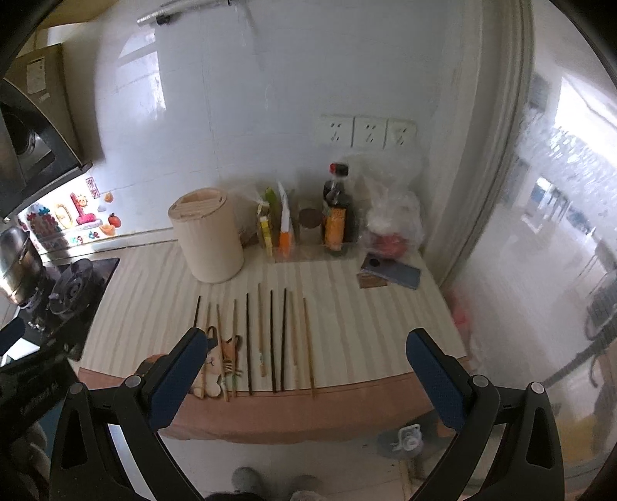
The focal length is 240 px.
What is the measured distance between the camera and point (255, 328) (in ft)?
1.556

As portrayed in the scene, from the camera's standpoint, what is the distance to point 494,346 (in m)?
0.447

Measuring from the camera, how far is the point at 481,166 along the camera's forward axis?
0.435 meters

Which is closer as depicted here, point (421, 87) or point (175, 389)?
point (175, 389)

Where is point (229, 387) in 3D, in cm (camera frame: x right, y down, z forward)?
(-15.4, 23.1, 38.6)

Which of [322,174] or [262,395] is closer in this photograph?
[262,395]

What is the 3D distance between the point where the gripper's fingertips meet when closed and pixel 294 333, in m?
0.357

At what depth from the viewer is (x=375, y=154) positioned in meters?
0.558

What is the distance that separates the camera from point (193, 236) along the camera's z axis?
0.451m

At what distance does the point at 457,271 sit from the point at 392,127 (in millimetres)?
447

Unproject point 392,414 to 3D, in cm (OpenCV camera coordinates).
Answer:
(14.7, 27.3, 35.2)

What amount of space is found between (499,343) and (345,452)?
33.29 inches

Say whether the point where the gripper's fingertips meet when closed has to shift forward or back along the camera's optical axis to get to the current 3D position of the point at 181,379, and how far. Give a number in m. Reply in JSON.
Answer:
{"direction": "back", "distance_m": 0.049}

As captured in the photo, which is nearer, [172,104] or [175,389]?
[175,389]

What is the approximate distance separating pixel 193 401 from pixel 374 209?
0.567 m

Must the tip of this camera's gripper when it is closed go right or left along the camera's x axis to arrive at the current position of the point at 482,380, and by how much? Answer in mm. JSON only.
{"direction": "right", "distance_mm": 64}

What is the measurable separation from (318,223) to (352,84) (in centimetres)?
34.8

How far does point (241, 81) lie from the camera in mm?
395

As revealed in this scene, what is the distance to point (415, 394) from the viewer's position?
14.75 inches

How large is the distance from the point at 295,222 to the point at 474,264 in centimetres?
49.7

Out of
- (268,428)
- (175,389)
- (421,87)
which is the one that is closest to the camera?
(175,389)

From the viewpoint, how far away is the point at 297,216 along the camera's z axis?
58.0 centimetres

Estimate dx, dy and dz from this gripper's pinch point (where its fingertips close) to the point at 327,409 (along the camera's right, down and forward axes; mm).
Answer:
(28, 221, 236)

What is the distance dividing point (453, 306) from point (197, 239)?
72.4 cm

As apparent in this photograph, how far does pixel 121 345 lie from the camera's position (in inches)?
16.29

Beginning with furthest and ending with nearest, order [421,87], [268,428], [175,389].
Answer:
[421,87] > [268,428] > [175,389]

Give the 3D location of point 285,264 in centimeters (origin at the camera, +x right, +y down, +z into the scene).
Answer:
(-6.4, 0.0, 59.7)
